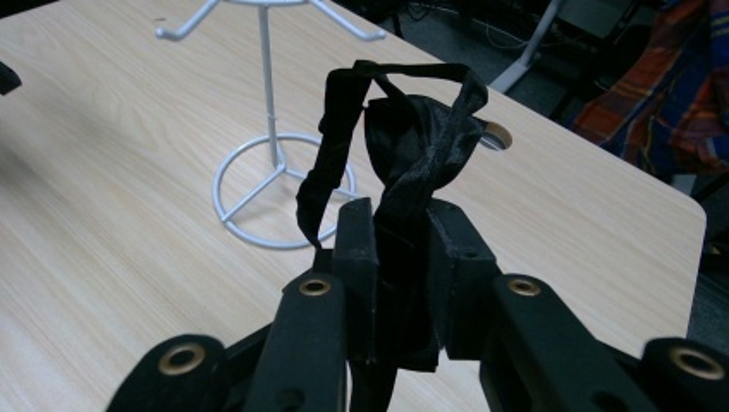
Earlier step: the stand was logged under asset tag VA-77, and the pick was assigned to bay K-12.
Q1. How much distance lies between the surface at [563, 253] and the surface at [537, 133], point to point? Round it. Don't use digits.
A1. seven inches

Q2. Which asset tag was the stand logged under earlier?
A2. The stand was logged under asset tag VA-77.

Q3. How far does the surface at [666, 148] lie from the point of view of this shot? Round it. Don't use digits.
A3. thirty-four inches

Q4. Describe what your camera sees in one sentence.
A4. A black gripper holds a piece of black strappy fabric above a light wood-look table, with a pale wire stand behind it and plaid cloth off to the right.

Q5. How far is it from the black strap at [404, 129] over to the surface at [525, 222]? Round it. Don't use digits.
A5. twelve inches

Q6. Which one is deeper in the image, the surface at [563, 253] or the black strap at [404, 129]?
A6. the surface at [563, 253]

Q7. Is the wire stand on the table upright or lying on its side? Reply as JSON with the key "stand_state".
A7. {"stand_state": "upright"}

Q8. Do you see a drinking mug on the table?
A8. No, there's no mug.

